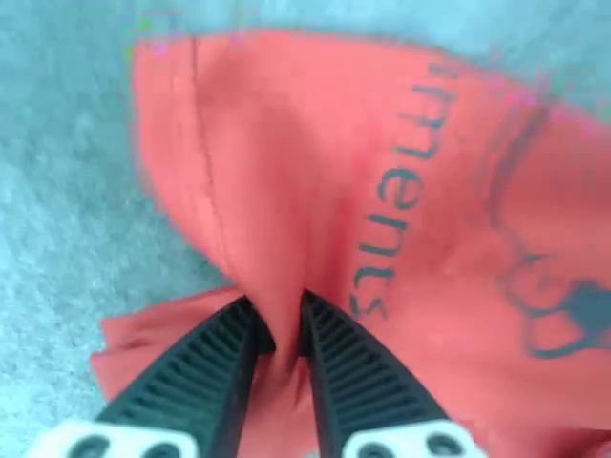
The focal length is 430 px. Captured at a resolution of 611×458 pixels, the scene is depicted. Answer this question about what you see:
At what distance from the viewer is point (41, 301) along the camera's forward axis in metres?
0.160

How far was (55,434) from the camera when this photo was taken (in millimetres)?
69

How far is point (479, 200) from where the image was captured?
134 millimetres

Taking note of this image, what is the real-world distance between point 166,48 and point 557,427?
0.179m

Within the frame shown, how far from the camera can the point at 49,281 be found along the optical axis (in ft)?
0.515

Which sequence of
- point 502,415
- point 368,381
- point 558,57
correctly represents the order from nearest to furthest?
1. point 368,381
2. point 558,57
3. point 502,415

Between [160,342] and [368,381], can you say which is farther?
[160,342]

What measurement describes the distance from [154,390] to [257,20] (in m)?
0.102

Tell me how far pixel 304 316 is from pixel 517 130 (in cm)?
8.2

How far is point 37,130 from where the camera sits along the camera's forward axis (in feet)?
0.457

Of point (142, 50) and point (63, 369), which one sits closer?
point (142, 50)

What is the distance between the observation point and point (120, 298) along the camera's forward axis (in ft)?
0.517

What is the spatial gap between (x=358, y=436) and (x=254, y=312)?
0.056 m

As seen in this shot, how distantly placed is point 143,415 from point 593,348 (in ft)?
0.461

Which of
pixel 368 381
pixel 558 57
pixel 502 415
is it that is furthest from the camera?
pixel 502 415

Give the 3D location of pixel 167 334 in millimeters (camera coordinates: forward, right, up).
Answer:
(144, -49, -35)

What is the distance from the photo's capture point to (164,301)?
15.6 cm

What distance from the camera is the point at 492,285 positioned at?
14.1 cm

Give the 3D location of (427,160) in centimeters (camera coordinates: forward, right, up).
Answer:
(13.1, 3.4, 2.1)

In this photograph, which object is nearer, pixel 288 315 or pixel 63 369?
pixel 288 315

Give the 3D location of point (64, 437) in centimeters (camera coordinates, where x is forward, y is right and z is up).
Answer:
(6.9, -4.0, -3.3)

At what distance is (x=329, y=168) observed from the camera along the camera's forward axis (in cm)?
13.4

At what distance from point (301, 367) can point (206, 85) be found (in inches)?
3.47
